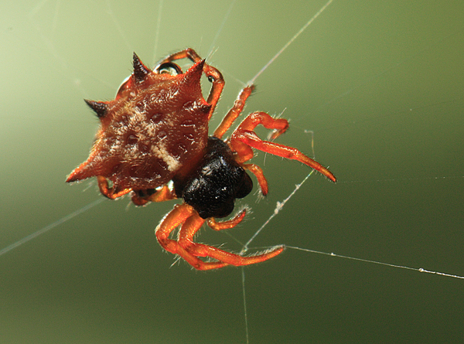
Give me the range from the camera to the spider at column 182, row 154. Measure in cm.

1.9 cm

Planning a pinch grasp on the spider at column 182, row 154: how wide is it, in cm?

0.8 cm

